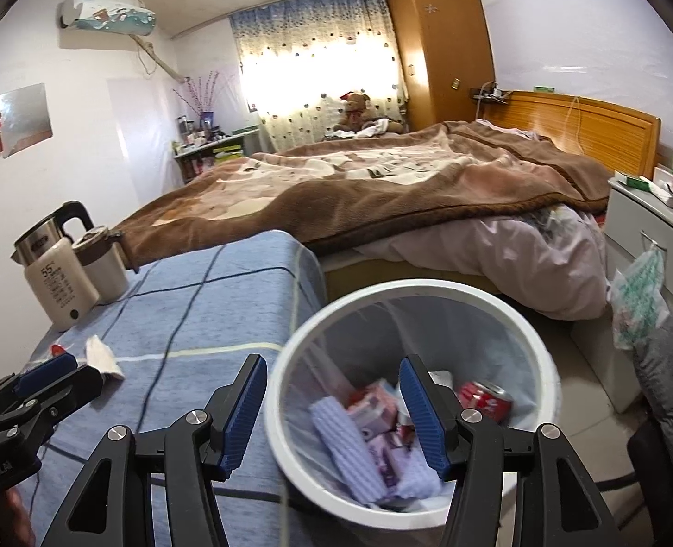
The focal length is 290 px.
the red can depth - 19.8 cm.
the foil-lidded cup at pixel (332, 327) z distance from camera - Foil-lidded cup not visible.
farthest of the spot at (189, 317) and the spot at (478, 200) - The spot at (478, 200).
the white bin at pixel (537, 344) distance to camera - 19.2 cm.
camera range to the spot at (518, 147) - 98.8 cm.
